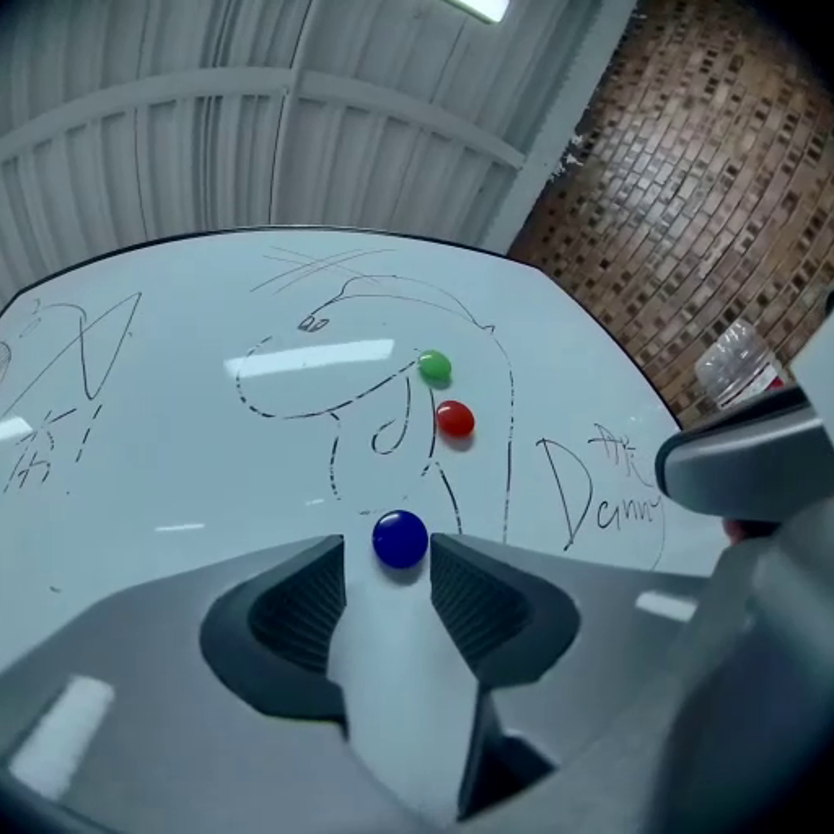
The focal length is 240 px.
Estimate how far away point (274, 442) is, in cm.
13.9
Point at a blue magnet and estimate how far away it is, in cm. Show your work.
Pixel: (399, 539)
Endpoints: (399, 510), (399, 569)
Size in the image = 569 − 510 = 59 px
True size ≈ 2.9 cm
Distance from the camera = focal length × true size / size in the image = 240 × 2.9 / 59 = 11.8 cm
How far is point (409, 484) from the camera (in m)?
0.14
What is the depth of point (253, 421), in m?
0.14
